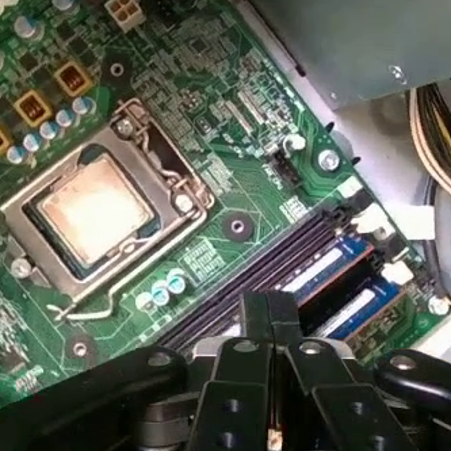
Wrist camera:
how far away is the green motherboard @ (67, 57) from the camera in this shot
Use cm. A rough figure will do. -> 20 cm
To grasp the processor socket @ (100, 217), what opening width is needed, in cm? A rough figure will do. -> 7 cm
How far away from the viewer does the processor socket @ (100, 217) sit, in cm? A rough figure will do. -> 20 cm
